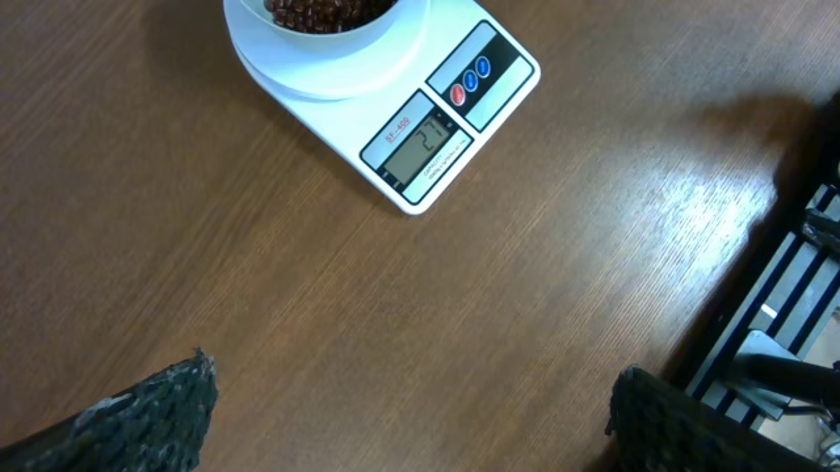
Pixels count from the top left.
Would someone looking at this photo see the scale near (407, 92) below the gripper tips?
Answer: No
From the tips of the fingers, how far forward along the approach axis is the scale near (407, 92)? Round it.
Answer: 10 inches
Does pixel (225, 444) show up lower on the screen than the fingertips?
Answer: Yes
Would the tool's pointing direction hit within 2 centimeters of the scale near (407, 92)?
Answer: No
